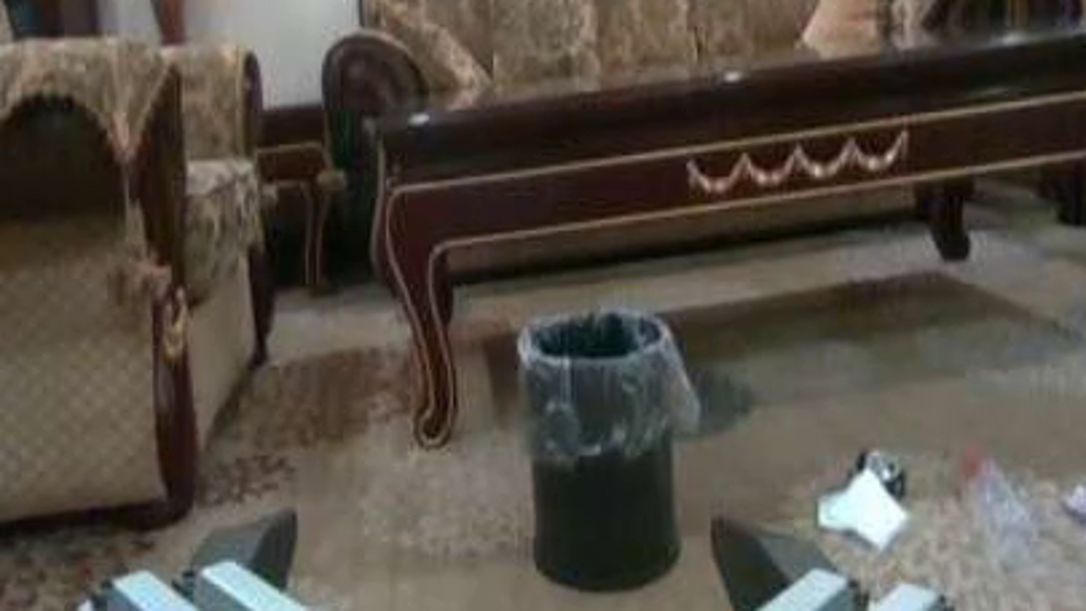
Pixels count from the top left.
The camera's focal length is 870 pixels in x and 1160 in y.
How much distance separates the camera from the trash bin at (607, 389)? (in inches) 46.6 inches
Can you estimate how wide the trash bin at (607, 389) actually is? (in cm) 19.7 centimeters
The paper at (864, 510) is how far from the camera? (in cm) 128.4 centimeters
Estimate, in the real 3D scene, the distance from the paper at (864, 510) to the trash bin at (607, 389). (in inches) 17.3 inches
